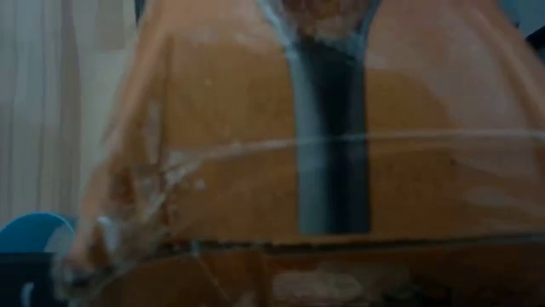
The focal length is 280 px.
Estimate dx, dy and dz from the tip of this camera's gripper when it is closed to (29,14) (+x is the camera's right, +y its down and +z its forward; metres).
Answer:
(-0.385, -0.237, 0.309)

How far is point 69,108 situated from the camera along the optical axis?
38.2cm

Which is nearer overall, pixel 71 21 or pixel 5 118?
pixel 5 118

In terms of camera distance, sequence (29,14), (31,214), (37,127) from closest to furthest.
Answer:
(31,214), (37,127), (29,14)

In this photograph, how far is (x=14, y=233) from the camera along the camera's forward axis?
25.0cm

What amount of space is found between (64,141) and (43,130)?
0.035 meters

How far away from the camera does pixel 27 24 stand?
16.29 inches

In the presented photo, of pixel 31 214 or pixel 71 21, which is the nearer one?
pixel 31 214

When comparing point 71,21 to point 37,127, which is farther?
point 71,21

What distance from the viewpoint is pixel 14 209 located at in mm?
343

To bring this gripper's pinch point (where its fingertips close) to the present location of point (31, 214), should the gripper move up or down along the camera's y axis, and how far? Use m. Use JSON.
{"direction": "down", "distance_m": 0.035}

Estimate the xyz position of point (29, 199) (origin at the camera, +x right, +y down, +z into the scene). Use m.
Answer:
(-0.312, 0.055, 0.347)

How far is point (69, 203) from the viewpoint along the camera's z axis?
349 millimetres

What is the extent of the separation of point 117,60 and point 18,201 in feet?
0.744

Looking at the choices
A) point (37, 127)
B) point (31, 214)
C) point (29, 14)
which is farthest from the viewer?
point (29, 14)

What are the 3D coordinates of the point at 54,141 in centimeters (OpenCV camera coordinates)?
(-29.8, -2.0, 36.9)

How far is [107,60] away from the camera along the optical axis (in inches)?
15.95

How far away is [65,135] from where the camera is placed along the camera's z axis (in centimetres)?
37.2

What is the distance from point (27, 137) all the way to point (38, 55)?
0.129 m

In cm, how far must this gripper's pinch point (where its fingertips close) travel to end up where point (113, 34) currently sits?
45.0

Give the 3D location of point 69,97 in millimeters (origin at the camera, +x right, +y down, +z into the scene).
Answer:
(-291, -83, 387)

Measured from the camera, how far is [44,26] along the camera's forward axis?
0.414 metres

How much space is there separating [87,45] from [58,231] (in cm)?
28.0

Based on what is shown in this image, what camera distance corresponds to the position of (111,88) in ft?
1.294

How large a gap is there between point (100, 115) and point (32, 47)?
15.6 cm

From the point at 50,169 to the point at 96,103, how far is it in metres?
0.105
